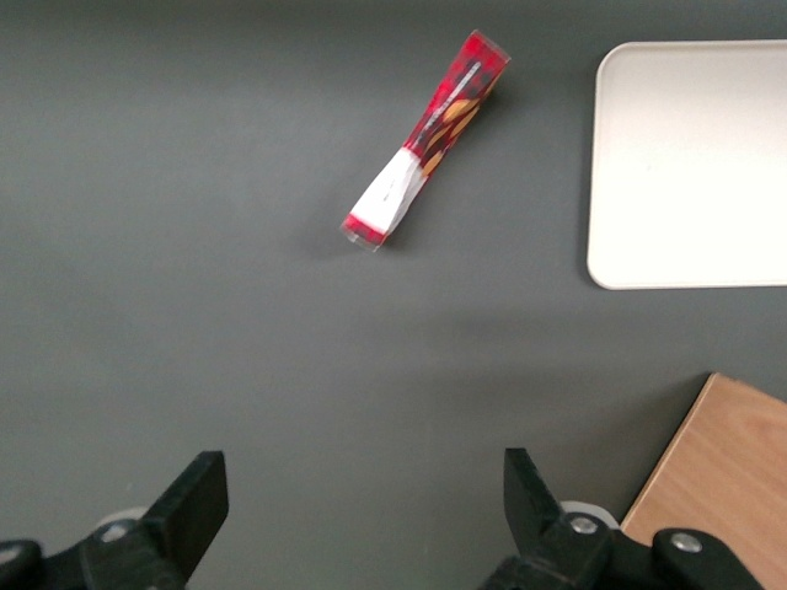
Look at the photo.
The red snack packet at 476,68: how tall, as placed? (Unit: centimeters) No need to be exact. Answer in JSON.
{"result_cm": 11}

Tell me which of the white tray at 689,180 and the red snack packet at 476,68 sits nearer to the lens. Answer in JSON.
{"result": "red snack packet"}

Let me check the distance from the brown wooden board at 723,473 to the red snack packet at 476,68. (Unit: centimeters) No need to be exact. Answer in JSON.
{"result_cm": 48}

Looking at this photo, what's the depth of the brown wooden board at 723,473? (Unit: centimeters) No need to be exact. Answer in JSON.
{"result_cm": 50}

